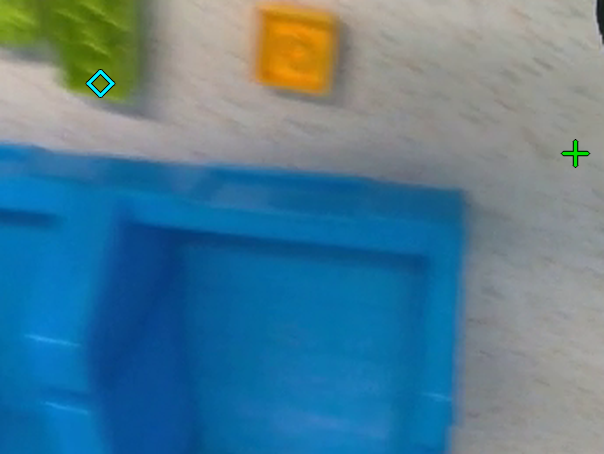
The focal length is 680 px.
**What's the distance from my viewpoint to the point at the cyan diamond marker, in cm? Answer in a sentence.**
That's 29.8 centimeters.

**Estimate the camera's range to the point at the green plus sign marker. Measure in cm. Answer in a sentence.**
The camera is 29.9 centimeters from the point at the green plus sign marker.

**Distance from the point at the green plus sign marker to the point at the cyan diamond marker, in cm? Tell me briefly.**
Around 20.7 centimeters, point to point.

